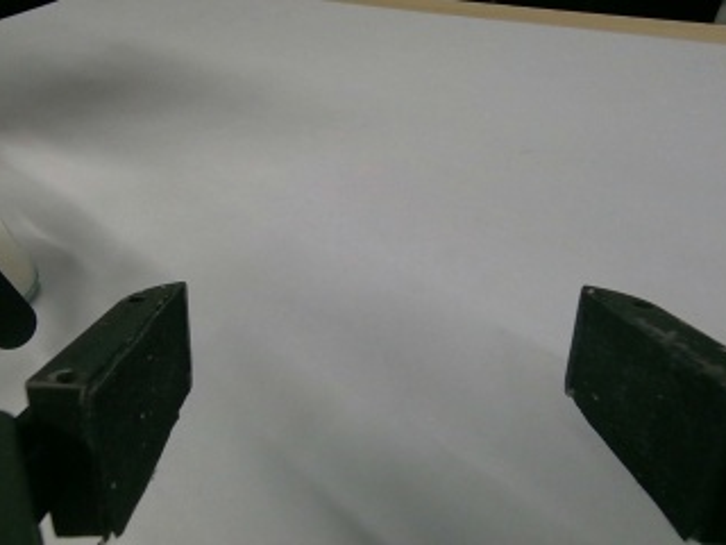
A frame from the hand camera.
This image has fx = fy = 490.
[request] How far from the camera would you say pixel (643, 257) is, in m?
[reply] about 0.181 metres
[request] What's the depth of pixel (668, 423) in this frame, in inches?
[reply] about 2.9 inches
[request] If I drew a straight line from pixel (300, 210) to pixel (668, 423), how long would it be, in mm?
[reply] about 167 millimetres
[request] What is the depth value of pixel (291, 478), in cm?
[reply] about 13.1 centimetres
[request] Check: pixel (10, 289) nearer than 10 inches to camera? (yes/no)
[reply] yes
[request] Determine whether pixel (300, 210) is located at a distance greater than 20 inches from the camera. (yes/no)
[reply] no
